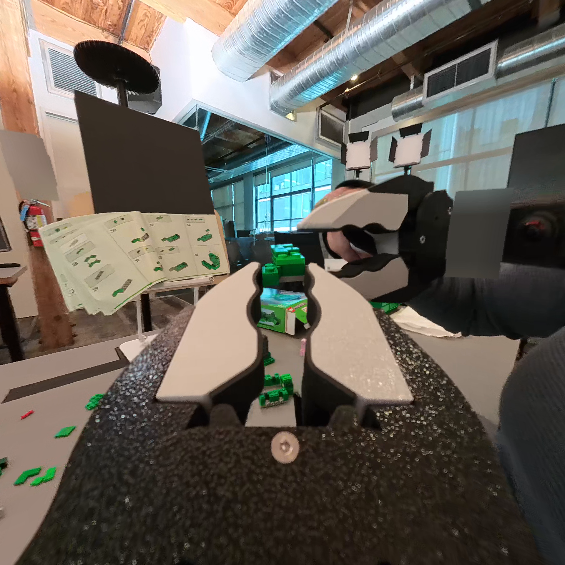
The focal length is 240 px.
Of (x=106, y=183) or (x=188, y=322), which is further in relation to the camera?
(x=106, y=183)

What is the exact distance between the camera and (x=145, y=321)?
1633 mm

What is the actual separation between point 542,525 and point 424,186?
24.1 centimetres

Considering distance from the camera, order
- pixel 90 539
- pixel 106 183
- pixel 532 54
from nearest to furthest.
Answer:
pixel 90 539 < pixel 106 183 < pixel 532 54

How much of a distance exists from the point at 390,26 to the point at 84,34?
3.417 m

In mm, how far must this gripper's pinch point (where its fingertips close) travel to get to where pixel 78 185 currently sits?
4018

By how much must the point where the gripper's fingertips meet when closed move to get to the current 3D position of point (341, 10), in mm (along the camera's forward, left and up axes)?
(2508, -663, 3032)

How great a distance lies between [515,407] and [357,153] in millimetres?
2326

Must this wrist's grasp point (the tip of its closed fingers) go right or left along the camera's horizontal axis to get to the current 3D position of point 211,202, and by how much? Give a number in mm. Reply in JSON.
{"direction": "left", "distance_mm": 211}

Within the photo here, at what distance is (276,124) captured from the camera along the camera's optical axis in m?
3.306

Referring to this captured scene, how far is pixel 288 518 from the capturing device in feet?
0.133

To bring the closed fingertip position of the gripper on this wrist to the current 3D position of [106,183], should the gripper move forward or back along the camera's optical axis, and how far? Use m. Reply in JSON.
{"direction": "forward", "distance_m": 0.385}

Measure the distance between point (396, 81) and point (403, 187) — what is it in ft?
16.105

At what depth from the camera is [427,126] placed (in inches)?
148.80

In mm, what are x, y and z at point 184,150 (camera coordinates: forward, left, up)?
(670, 277, 374)

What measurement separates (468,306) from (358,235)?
217mm

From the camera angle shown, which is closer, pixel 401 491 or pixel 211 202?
pixel 401 491

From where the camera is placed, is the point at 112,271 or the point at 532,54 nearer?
the point at 112,271

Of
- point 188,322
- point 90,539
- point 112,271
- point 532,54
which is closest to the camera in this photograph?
point 90,539

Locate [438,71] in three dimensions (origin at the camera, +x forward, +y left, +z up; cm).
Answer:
(285.6, -188.1, 254.4)

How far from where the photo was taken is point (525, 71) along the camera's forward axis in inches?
100.30

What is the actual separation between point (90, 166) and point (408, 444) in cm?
70.4

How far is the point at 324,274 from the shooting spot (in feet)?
0.377

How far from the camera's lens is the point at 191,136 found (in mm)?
692

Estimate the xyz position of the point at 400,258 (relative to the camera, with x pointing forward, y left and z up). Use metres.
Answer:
(0.183, -0.091, 0.018)

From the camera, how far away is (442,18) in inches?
76.76

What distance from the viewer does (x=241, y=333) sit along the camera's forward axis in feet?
0.269
